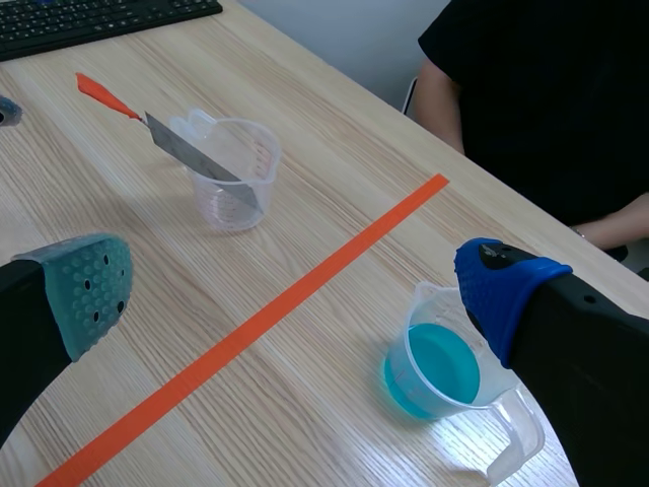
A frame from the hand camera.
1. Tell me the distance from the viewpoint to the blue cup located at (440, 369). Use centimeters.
35.4 cm.
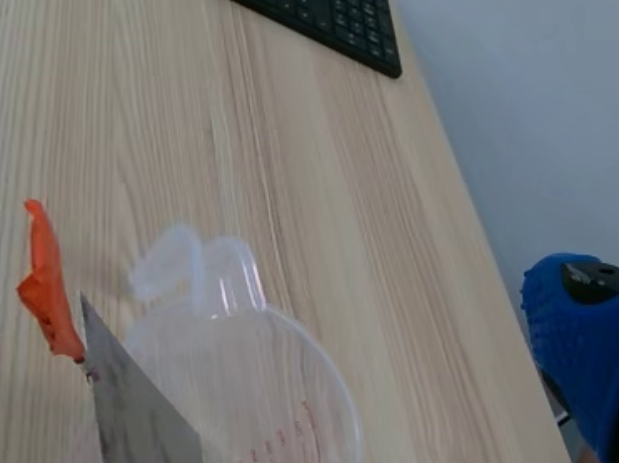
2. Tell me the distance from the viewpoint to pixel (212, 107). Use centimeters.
43.8 cm.
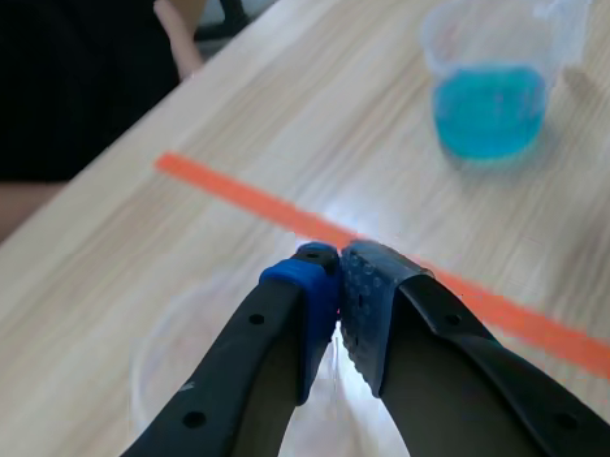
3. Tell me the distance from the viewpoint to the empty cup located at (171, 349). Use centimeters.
24.7 cm.
